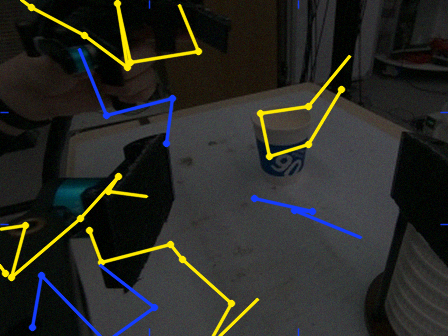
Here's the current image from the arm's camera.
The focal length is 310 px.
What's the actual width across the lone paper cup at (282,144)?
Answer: ~6.5 cm
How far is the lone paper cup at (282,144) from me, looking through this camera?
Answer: ~38.2 cm
